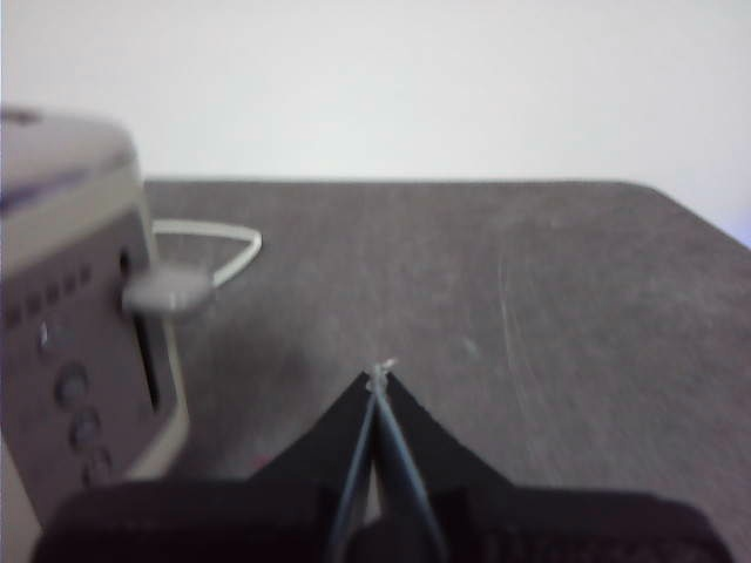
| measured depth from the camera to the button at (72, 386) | 7.3 inches |
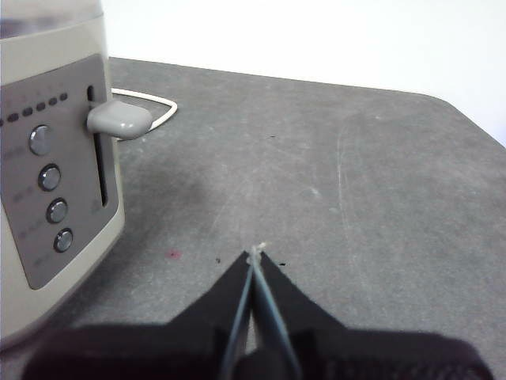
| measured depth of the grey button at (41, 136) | 6.6 inches |
